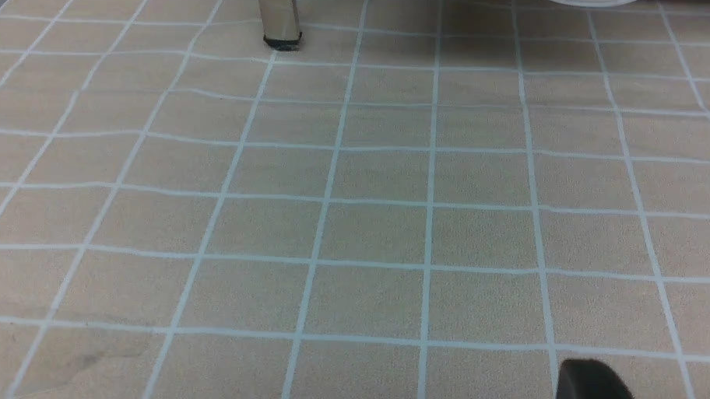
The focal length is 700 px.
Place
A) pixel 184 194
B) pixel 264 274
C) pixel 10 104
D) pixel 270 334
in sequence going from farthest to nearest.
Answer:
pixel 10 104 > pixel 184 194 > pixel 264 274 > pixel 270 334

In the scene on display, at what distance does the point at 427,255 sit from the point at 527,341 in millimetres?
58

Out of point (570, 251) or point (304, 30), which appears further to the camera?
point (304, 30)

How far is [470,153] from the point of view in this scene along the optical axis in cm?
34.6

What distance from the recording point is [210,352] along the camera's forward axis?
26.1cm

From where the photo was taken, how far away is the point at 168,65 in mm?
413

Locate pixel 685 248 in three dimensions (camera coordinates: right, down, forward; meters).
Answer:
(0.141, 0.021, 0.293)

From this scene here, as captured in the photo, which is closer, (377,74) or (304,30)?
(377,74)

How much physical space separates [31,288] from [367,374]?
141mm

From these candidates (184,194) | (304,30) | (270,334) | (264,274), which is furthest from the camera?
(304,30)

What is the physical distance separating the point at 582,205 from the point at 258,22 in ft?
0.782

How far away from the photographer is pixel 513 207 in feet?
1.036

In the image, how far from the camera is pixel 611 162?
33.7cm

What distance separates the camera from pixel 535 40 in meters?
0.425

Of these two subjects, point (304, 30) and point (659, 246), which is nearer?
point (659, 246)

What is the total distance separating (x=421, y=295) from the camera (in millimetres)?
278

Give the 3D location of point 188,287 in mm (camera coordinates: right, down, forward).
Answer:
(-67, 36, 286)

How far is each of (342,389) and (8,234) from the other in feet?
0.546

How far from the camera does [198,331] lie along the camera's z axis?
0.269 m

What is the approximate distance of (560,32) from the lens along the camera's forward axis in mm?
433

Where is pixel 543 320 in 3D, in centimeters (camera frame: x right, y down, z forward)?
(7.3, 4.7, 26.7)

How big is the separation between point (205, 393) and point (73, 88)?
221mm

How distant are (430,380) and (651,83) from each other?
235mm
